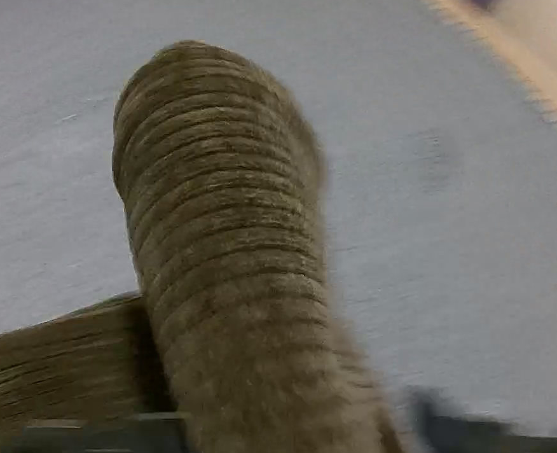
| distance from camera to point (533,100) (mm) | 936 |
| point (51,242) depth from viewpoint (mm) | 327 |
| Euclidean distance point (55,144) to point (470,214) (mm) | 451 |
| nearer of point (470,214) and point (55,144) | point (55,144) |
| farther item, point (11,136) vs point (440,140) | point (440,140) |
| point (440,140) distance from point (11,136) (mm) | 539 |
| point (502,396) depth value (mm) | 359 |
